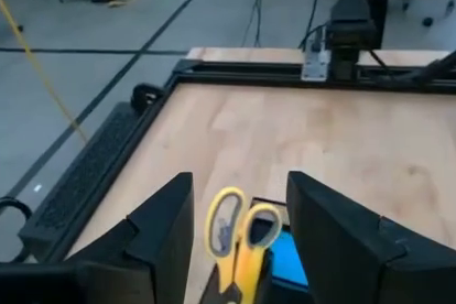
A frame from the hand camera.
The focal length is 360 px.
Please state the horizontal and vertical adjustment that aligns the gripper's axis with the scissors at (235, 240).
1.9 centimeters right; 17.0 centimeters down
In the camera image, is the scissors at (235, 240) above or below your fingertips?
below
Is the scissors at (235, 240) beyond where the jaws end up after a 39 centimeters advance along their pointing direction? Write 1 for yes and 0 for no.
0
